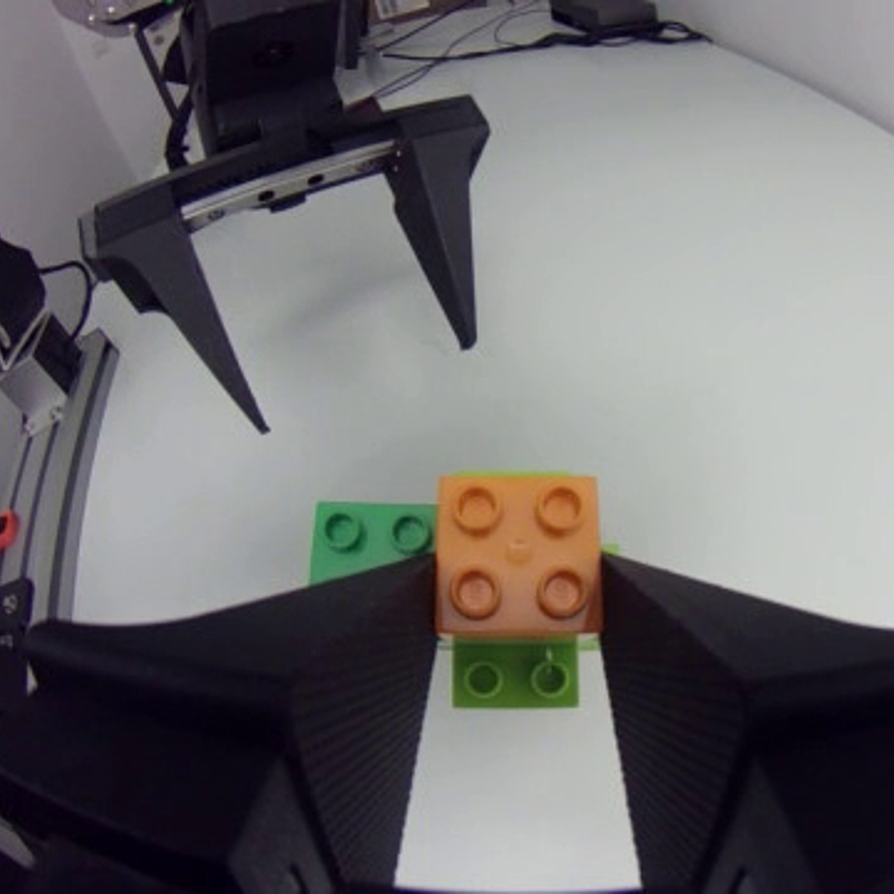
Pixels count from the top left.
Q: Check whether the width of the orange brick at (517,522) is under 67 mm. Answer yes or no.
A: yes
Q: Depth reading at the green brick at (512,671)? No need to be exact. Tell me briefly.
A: Looks like 127 mm.
